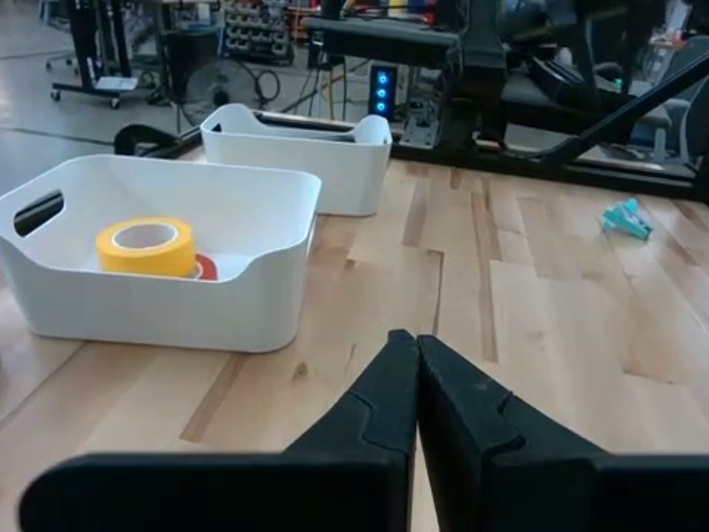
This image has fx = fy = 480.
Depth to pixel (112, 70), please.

Around 3394 mm.

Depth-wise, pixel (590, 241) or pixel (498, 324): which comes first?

That would be pixel (498, 324).

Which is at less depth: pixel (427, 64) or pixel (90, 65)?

Pixel (427, 64) is closer to the camera.

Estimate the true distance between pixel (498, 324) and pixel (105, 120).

About 3333 mm.

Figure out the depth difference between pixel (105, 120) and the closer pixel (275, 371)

2772 mm farther.

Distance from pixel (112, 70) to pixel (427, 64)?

About 3226 mm, straight-line.

